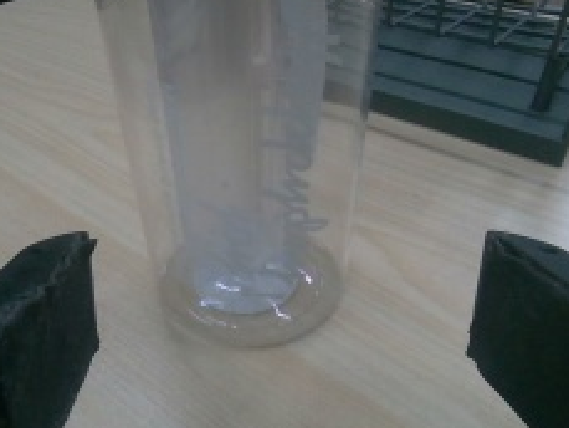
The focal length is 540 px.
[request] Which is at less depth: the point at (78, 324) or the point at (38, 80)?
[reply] point at (78, 324)
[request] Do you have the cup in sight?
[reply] yes
